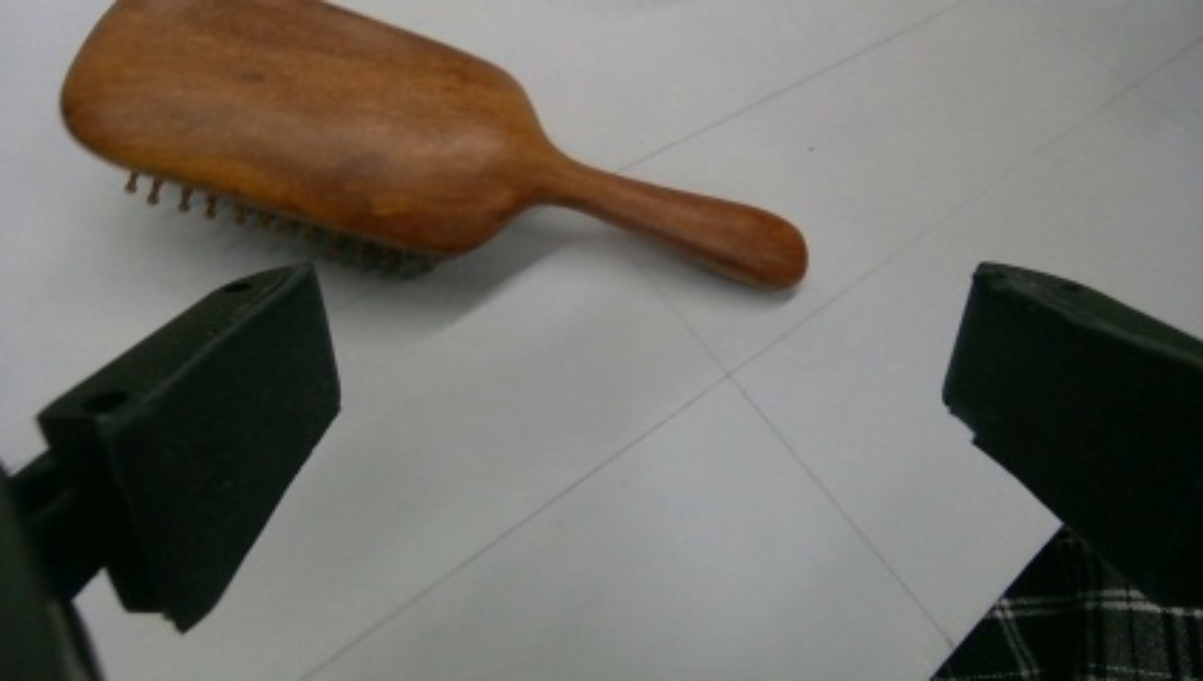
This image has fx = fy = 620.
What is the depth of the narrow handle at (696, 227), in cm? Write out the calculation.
Real size: about 9.8 cm
Opposite edges: (551, 179), (807, 264)
Size in pixels = sqrt((807 - 551)^2 + (264 - 179)^2) = 270 px
Distance = focal length * real size / size in pixels = 620 * 9.8 / 270 = 22.5 cm
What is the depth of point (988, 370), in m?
0.083
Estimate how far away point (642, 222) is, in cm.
21.5
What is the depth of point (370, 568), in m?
0.172
